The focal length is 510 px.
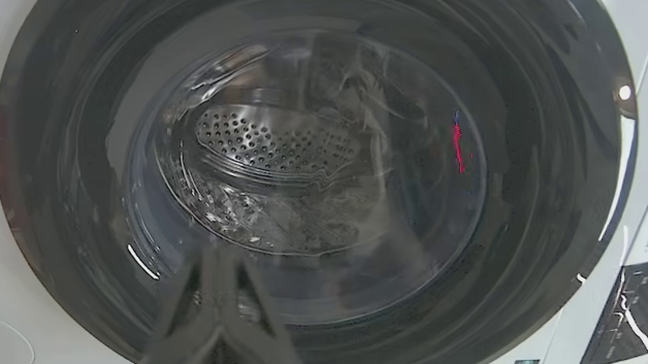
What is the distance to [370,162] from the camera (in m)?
0.463

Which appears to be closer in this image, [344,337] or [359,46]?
[359,46]

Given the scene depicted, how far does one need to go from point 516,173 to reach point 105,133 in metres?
0.325

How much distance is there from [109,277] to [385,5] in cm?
33.8

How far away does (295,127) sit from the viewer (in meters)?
0.445

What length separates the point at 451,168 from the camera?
0.440 m

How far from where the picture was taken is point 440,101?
0.407m

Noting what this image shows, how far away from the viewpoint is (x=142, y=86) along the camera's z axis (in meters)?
0.379

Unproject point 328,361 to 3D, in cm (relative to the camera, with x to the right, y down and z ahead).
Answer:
(0.3, 18.2, 52.1)

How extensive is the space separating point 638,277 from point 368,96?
300 mm

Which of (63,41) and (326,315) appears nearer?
(63,41)

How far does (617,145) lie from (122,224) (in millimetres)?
393

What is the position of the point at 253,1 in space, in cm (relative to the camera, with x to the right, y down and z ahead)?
(-4.9, -12.4, 34.5)

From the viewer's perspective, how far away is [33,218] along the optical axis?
0.408 meters

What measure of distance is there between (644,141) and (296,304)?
0.321m

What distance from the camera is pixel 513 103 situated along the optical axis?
38.9 centimetres

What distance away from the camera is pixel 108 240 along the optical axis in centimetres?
44.1

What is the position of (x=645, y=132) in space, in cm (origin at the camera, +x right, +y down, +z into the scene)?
(23.1, -3.6, 41.5)

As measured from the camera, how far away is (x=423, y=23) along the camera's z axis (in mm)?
359

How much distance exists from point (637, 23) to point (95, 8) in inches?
14.02

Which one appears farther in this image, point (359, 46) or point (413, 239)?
point (413, 239)
